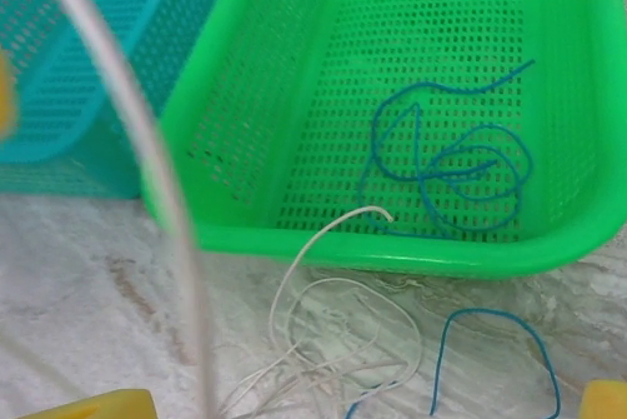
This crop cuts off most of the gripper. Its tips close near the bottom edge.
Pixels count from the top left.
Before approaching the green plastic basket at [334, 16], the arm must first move 0.026 meters to the left and 0.053 meters up.
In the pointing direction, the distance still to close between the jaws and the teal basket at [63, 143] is 0.214 meters.
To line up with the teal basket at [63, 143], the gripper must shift left.
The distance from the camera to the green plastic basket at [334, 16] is 0.460 meters.
